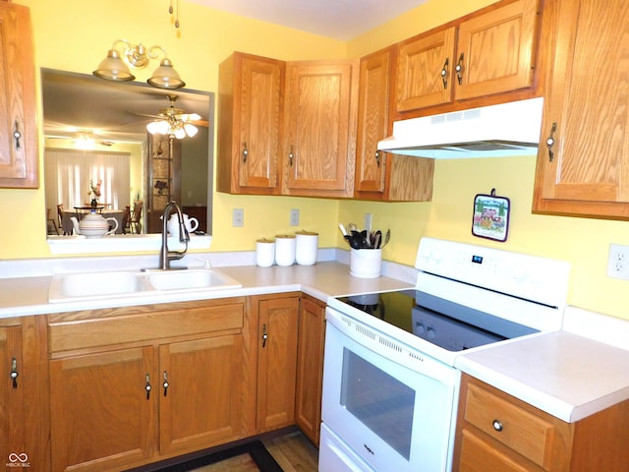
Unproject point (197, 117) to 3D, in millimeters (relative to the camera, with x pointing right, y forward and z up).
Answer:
(-866, 3080, 873)

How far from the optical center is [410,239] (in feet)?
7.52

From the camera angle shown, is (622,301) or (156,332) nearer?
(622,301)

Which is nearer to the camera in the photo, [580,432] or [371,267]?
[580,432]

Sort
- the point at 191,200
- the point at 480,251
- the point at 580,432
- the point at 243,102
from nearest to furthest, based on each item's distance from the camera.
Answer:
the point at 580,432
the point at 480,251
the point at 243,102
the point at 191,200

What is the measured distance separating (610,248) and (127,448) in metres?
2.08

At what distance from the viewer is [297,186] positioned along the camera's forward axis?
7.54 feet

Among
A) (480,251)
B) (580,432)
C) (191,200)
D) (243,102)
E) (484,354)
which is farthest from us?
(191,200)

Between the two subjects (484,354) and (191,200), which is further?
(191,200)

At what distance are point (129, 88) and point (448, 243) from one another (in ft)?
8.42

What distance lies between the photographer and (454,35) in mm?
1653

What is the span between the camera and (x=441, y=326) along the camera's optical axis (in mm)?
1569

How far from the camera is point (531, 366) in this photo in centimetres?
122

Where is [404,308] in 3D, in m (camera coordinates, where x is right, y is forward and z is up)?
(0.38, 1.79, -0.31)

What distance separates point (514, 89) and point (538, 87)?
0.27ft

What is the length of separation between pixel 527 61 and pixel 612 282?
81cm

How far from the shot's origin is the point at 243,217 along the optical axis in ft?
8.38

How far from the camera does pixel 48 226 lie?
225 centimetres

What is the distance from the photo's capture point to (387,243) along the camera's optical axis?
2.44m

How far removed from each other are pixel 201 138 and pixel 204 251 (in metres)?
0.92

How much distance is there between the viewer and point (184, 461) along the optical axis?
6.64ft

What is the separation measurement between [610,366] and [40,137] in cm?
247

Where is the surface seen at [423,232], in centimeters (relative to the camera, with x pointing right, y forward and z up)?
(58, 221, 2)
